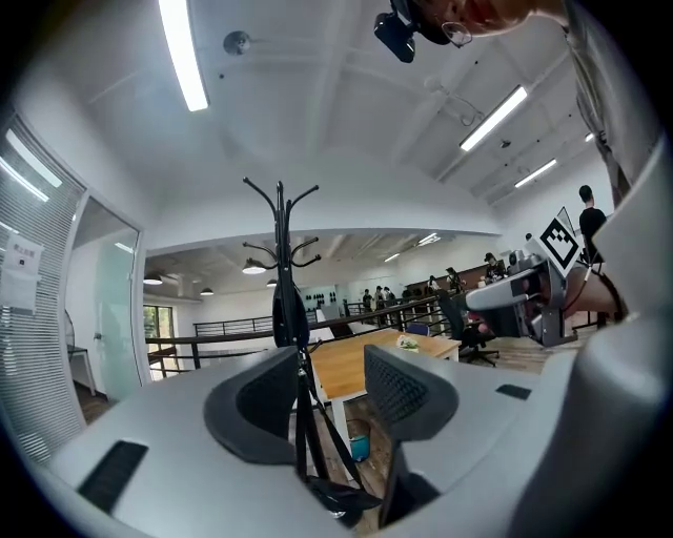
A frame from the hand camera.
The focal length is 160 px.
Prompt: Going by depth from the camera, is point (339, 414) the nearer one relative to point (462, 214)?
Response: yes

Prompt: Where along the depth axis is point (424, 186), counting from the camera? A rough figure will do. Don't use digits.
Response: two hundred eighty-three centimetres

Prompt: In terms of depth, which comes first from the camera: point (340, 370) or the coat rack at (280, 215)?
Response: the coat rack at (280, 215)

